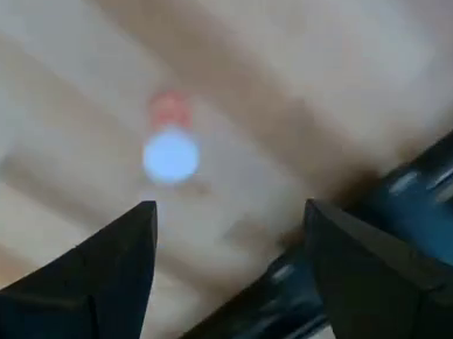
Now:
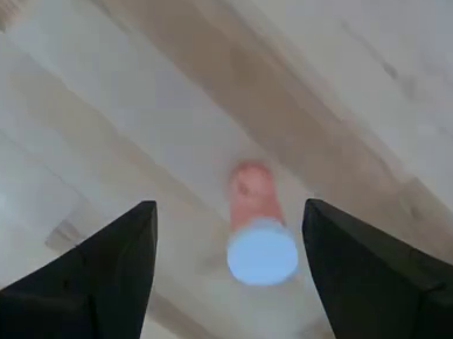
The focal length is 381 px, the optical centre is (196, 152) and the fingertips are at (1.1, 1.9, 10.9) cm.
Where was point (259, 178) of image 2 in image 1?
[175, 104]
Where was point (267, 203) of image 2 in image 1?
[181, 124]
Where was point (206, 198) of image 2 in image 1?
[131, 125]
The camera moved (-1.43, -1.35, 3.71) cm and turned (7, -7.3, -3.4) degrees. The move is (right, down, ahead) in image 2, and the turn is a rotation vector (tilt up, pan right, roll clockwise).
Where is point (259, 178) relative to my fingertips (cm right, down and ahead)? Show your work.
Same point in image 1: (175, 104)
Lens distortion: small
With the camera's turn undone = (175, 104) rotated by (-7, 7.3, 3.4) degrees = (225, 151)
Shift in x = 225 - 259 = -34 px
Pixels from centre = 225 - 196 = 29 px
Depth = (focal length · move right - pixels from centre · move ahead) / shift = (381 · (-1.43) - 29 · 3.71) / (-34) = (-544.83 - 107.59) / (-34) = -652.42 / (-34) = 19.2 cm
Right of the camera = (x - centre x) · depth / focal length = (259 - 196) · 19.2 / 381 = 3.2 cm
Down from the camera = (y - centre y) · depth / focal length = (178 - 152) · 19.2 / 381 = 1.3 cm
From the fingertips = (right, down, depth) - fingertips = (3.2, 1.3, 19.2) - (1.1, 1.9, 10.9) = (2.1, -0.6, 8.3) cm
Between the fingers? no
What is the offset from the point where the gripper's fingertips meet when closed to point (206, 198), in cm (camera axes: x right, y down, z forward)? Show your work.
Same point in image 1: (131, 125)
Lens distortion: small
With the camera's turn undone = (131, 125) rotated by (-7, 7.3, 3.4) degrees = (181, 169)
Shift in y = 169 - 198 = -29 px
Pixels from centre = 169 - 152 = 17 px
Depth = (focal length · move down - pixels from centre · move ahead) / shift = (381 · (-1.35) - 17 · 3.71) / (-29) = (-514.35 - 63.07) / (-29) = -577.42 / (-29) = 19.9 cm
Right of the camera = (x - centre x) · depth / focal length = (206 - 196) · 19.9 / 381 = 0.5 cm
Down from the camera = (y - centre y) · depth / focal length = (198 - 152) · 19.9 / 381 = 2.4 cm
From the fingertips = (right, down, depth) - fingertips = (0.5, 2.4, 19.9) - (1.1, 1.9, 10.9) = (-0.6, 0.5, 9.0) cm
Between the fingers? no
